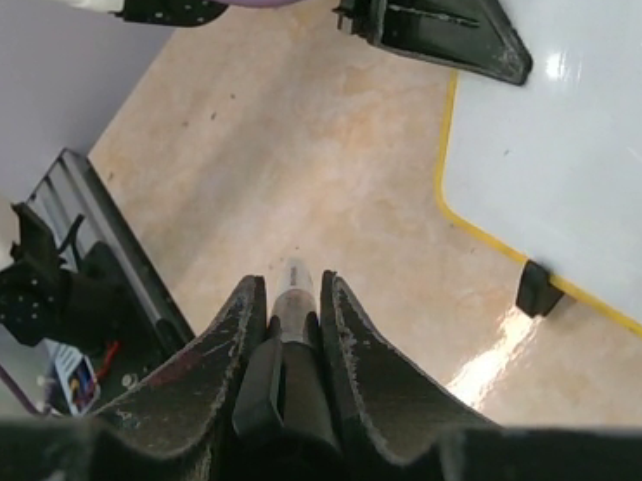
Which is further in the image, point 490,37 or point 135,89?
point 135,89

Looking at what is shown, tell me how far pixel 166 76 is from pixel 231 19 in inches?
4.05

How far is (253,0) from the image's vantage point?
1.131 ft

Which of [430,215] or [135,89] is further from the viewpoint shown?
[135,89]

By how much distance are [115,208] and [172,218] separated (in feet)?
0.36

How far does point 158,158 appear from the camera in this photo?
69.9 cm

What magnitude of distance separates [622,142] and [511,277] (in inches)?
4.82

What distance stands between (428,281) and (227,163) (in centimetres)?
25.8

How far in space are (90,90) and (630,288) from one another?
0.69 m

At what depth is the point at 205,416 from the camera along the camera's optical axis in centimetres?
7.4

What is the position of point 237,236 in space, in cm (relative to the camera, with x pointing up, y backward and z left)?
(0.4, -57.0, 7.0)

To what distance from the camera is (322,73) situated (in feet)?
1.89

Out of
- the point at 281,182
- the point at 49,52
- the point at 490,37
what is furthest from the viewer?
the point at 49,52

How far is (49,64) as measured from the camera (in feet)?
2.55

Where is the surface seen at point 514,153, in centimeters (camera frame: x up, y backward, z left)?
(4.5, -34.3, -9.8)

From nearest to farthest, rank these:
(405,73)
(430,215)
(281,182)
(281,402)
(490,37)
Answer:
(281,402), (490,37), (430,215), (405,73), (281,182)

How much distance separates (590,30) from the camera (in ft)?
0.95

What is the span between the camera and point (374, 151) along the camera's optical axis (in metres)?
0.50

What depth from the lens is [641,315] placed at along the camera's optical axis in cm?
31.5

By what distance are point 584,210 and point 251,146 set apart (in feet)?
1.13

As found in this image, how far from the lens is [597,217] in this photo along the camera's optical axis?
0.32 meters

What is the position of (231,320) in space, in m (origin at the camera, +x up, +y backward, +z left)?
(-0.014, -0.117, 0.015)
